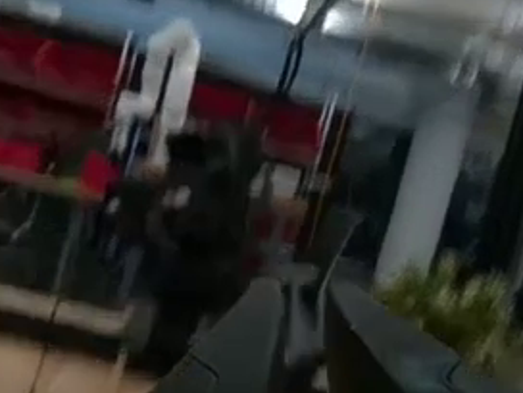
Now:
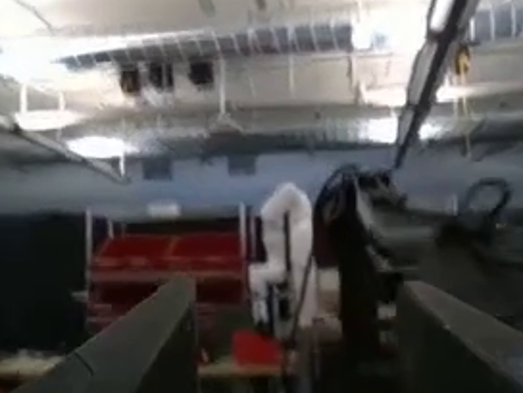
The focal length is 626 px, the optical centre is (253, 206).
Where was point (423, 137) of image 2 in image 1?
[327, 27]
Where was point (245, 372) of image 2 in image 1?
[87, 197]
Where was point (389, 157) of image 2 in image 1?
[289, 33]
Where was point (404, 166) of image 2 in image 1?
[300, 48]
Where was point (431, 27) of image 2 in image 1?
out of view
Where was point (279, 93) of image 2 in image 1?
out of view
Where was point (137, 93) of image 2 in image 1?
out of view
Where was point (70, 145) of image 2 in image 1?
out of view
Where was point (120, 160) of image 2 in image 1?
out of view
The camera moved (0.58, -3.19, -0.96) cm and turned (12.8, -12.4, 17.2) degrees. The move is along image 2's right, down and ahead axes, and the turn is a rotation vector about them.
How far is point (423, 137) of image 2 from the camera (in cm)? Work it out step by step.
In image 1: (327, 27)
Lens distortion: small
Without the rotation = (327, 27) rotated by (-12.8, 12.4, -17.2) degrees = (426, 132)
Shift in y = 132 − 137 = -5 px, too small to triangulate
Estimated depth ≈ 476.4 cm
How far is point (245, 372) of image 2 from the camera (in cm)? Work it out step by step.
In image 1: (87, 197)
Lens distortion: small
Without the rotation = (87, 197) rotated by (-12.8, 12.4, -17.2) degrees = (248, 365)
Shift in y = 365 − 372 = -7 px, too small to triangulate
Estimated depth ≈ 284.3 cm
